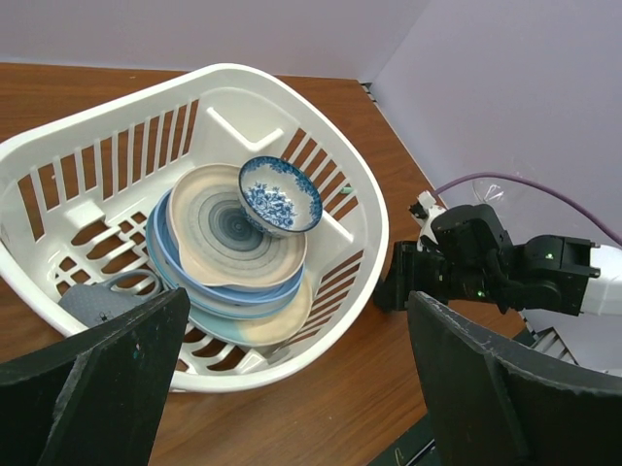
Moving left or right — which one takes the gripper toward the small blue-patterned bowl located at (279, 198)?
left
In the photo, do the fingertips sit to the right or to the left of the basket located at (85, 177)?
right
